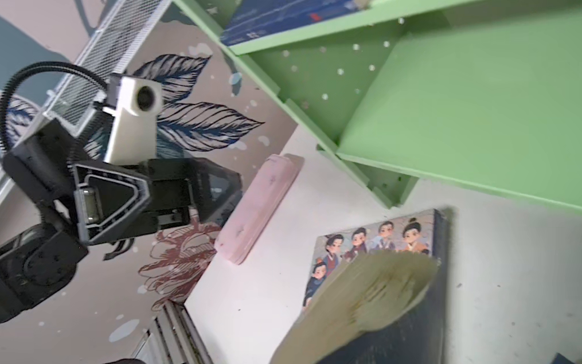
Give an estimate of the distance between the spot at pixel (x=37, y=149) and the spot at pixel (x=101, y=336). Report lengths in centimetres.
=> The direct distance between the spot at pixel (x=37, y=149) and the spot at pixel (x=101, y=336) works out to 52.1 centimetres.
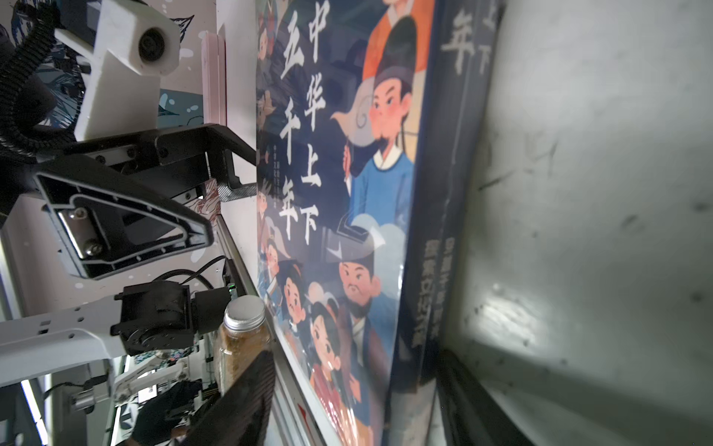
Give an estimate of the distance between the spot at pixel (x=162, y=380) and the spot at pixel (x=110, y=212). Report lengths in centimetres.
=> The direct distance between the spot at pixel (x=162, y=380) and the spot at pixel (x=110, y=212) works out to 134.8 centimetres.
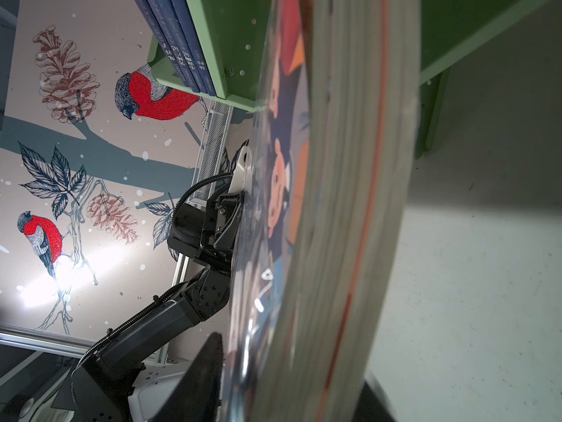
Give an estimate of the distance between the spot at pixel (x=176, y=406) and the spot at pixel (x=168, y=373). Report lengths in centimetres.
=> The direct distance between the spot at pixel (x=176, y=406) and the spot at pixel (x=168, y=373) works out to 43.6 centimetres.
